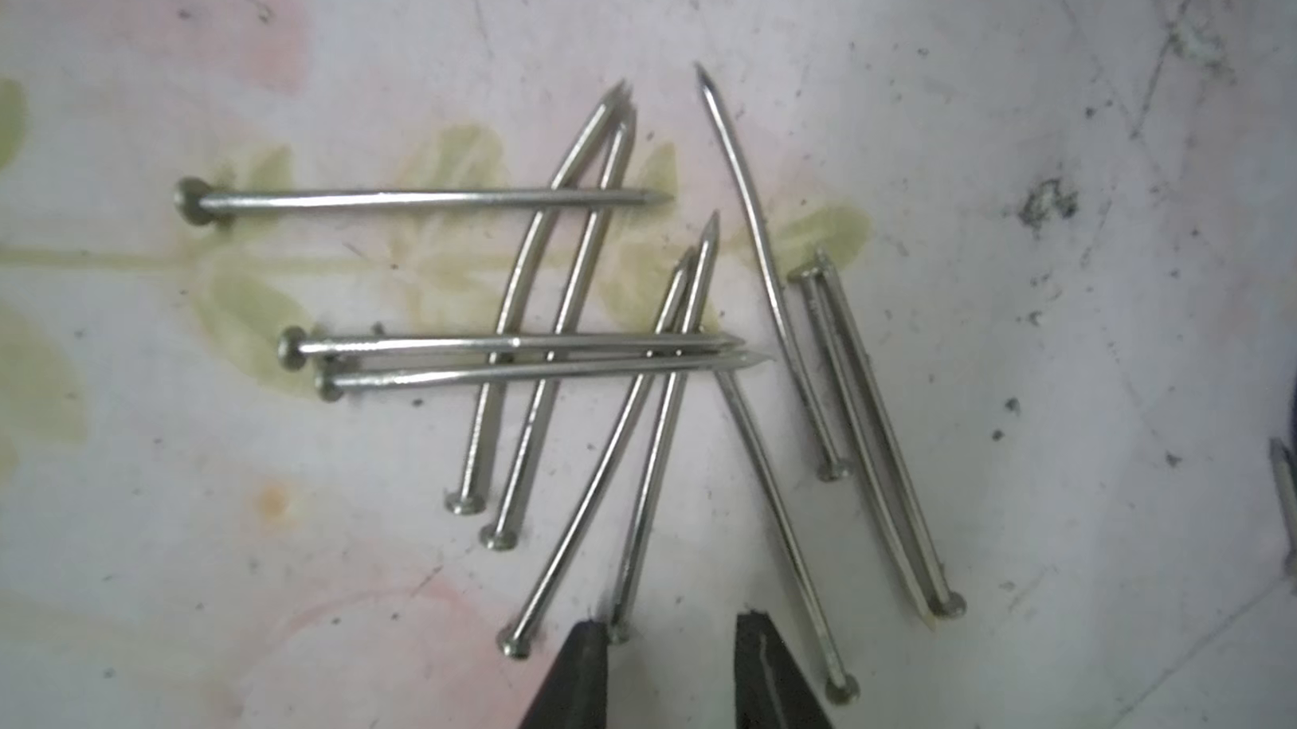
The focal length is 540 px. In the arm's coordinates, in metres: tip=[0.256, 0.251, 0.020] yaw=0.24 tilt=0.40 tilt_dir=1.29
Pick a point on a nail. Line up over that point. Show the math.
Nail: at (835, 467)
Spot straight below the gripper: (659, 615)
Gap right in the image: about 0.034 m
Gap up in the image: about 0.027 m
Image right, in the arm's axes = (cos(yaw), sin(yaw)) = (cos(0.24), sin(0.24)) = (0.971, 0.238)
Image up, in the arm's axes = (-sin(yaw), cos(yaw)) = (-0.238, 0.971)
Move = gap right * image right + gap up * image up = 0.034 * (0.971, 0.238) + 0.027 * (-0.238, 0.971) = (0.027, 0.034) m
Goal = tip + move = (0.256, 0.251) + (0.027, 0.034) = (0.283, 0.285) m
Length of the move = sqrt(0.027^2 + 0.034^2) = 0.043 m
Lined up already (within 0.02 m)? 0.043 >= 0.02, so no
